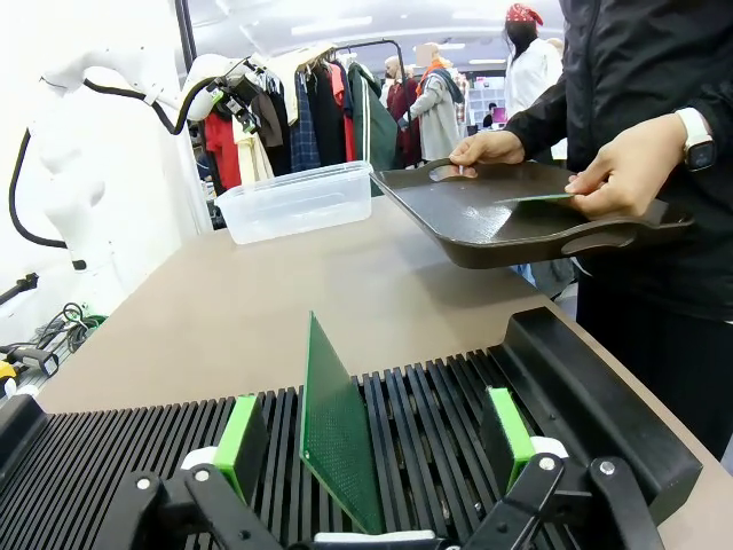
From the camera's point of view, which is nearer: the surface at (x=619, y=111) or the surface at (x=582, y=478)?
Of the surface at (x=582, y=478) and the surface at (x=619, y=111), the one nearer the lens is the surface at (x=582, y=478).
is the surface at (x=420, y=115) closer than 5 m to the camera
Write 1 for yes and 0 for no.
1
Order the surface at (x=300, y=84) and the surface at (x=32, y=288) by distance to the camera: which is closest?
From the camera's viewpoint, the closer of the surface at (x=300, y=84) and the surface at (x=32, y=288) is the surface at (x=32, y=288).
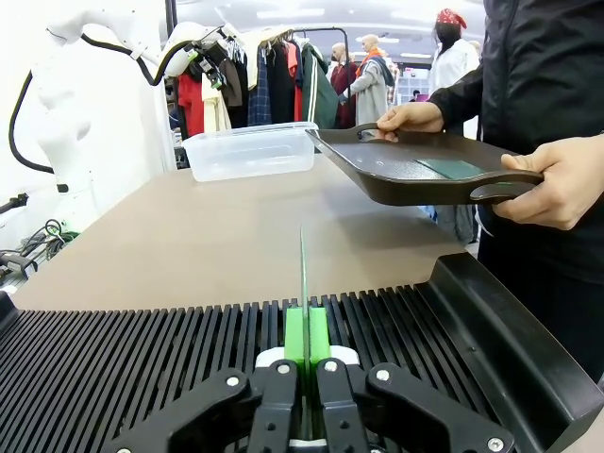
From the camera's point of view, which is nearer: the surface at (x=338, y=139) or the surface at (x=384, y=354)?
Of the surface at (x=384, y=354) and the surface at (x=338, y=139), the one nearer the lens is the surface at (x=384, y=354).
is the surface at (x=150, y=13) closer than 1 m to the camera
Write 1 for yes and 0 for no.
0
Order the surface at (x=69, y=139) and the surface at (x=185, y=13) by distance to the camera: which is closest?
From the camera's viewpoint, the closer of the surface at (x=69, y=139) and the surface at (x=185, y=13) is the surface at (x=69, y=139).
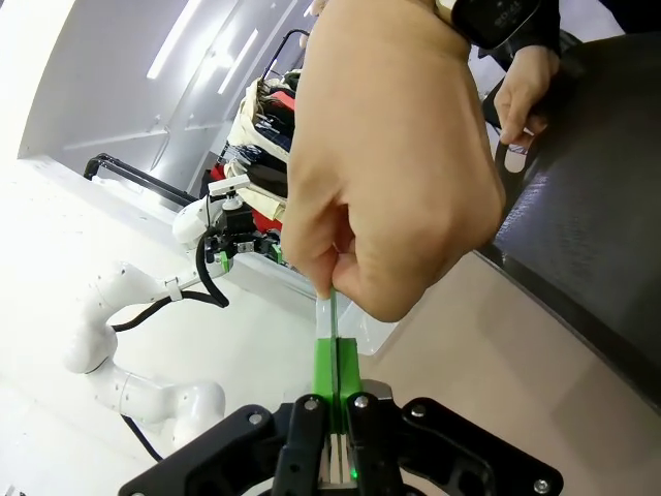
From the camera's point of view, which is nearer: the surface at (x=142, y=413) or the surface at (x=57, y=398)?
Of the surface at (x=57, y=398) and the surface at (x=142, y=413), the one nearer the lens is the surface at (x=142, y=413).
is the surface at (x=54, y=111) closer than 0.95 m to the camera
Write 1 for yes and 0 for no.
0
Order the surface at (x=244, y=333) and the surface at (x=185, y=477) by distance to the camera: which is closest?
From the camera's viewpoint, the closer of the surface at (x=244, y=333) and the surface at (x=185, y=477) is the surface at (x=185, y=477).
